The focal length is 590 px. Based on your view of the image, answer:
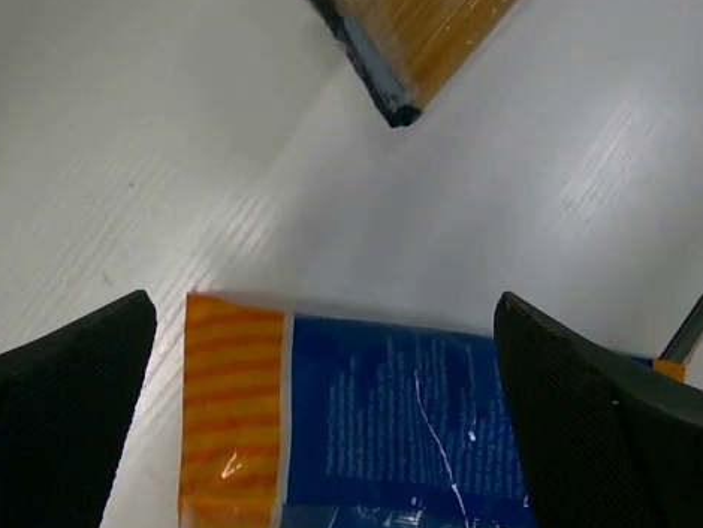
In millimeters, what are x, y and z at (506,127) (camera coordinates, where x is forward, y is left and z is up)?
(319, -85, 75)

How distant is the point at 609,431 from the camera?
0.08m

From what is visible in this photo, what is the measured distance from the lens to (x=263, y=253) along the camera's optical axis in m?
0.31

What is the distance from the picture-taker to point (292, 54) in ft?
1.00

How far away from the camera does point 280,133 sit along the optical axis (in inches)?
12.03

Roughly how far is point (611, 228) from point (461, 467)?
0.16 m

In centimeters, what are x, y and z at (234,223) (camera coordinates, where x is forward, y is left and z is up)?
(30.5, 6.1, 2.1)

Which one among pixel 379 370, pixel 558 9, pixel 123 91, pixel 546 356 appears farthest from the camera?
pixel 558 9

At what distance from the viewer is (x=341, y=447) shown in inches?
9.83

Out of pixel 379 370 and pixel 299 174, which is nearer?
pixel 379 370

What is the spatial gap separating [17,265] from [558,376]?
0.923 feet

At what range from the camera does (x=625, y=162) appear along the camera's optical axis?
32.8 centimetres

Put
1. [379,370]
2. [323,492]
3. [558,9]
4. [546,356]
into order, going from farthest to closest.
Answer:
[558,9]
[379,370]
[323,492]
[546,356]

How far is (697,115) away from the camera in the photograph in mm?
331

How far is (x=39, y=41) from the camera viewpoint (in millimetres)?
290

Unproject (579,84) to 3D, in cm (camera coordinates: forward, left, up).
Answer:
(32.2, -12.7, 10.0)

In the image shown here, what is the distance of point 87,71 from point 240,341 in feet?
0.52

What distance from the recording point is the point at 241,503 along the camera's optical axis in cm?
24.6

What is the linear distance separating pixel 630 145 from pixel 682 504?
11.90 inches

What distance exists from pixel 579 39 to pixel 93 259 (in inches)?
11.32

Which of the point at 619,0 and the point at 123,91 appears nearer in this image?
the point at 123,91

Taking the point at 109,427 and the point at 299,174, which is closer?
the point at 109,427

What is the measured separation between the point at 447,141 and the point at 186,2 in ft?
0.51
